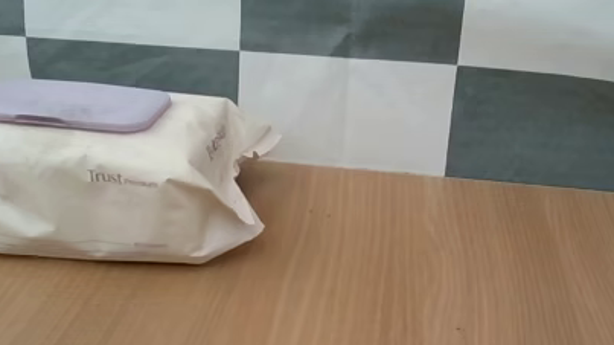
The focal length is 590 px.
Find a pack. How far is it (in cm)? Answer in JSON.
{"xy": [55, 179], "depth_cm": 30.9}
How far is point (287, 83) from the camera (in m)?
0.437
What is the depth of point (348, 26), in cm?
41.5
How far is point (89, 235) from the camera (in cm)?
32.2
